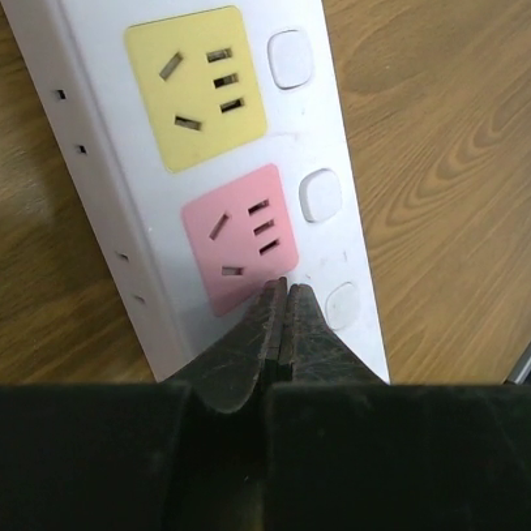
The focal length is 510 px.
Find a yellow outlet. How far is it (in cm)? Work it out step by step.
Location: (191, 60)
Edge pixels: (180, 17), (219, 154)
Span in pixels = √((219 - 180)² + (154 - 17)²) = 142 px
Physical span ≈ 3.3 cm
Depth = focal length × physical span / span in pixels = 510 × 3.3 / 142 = 11.9 cm
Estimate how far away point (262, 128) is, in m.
0.14
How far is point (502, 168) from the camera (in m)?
0.32
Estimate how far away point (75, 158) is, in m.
0.12
